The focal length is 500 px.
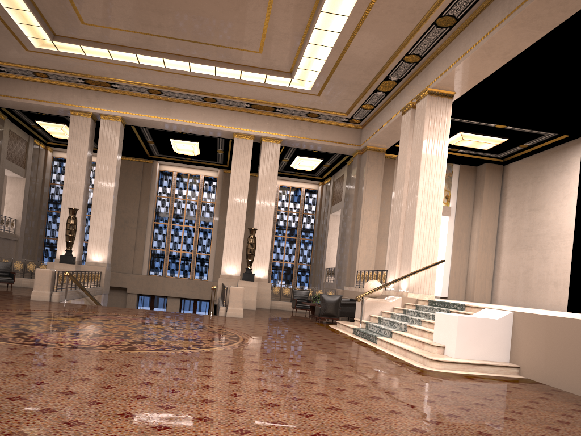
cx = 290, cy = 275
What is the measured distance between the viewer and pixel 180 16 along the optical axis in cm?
1253

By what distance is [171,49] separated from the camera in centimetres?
1444

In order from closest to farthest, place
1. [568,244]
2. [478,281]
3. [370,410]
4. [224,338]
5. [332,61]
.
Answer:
[370,410] → [224,338] → [332,61] → [568,244] → [478,281]

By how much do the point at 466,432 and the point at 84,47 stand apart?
15129 mm

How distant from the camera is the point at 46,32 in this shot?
547 inches

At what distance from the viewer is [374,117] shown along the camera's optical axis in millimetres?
17533

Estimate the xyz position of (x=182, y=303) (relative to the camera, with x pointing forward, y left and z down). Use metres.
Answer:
(25.04, 5.41, 1.40)

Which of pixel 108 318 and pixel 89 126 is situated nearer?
pixel 108 318

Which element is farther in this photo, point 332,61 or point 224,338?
point 332,61

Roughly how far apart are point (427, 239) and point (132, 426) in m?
10.6

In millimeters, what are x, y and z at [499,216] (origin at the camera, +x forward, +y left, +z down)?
(19390, -8110, -2281)

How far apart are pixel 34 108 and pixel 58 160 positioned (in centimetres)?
711

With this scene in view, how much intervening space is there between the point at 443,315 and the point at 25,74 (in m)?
16.3

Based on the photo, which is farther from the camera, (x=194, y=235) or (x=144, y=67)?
(x=194, y=235)

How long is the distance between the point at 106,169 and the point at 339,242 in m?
9.71

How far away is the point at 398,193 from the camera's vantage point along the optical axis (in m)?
14.2

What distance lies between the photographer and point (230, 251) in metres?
18.5

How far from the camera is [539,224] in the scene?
55.5 feet

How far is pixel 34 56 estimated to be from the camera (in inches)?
615

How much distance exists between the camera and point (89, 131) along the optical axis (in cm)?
1776

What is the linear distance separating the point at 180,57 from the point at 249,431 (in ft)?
45.6

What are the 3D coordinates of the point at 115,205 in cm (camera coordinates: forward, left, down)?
(1836, 643, -256)

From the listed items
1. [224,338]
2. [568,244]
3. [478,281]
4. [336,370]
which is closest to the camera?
[336,370]
